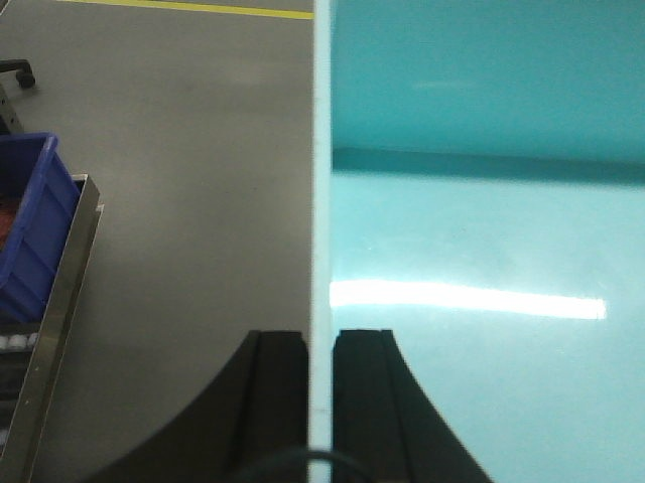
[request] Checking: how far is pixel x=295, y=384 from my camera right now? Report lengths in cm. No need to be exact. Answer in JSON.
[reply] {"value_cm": 9}
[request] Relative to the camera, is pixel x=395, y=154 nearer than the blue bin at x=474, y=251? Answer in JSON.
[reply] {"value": false}
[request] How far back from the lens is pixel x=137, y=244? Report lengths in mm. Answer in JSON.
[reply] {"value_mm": 1403}
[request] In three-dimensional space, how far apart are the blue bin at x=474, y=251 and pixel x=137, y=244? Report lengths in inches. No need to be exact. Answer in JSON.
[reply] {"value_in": 51}
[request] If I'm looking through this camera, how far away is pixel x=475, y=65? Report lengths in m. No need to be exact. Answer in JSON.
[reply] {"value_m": 0.25}
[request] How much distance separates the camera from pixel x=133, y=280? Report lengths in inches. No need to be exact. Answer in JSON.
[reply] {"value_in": 50}
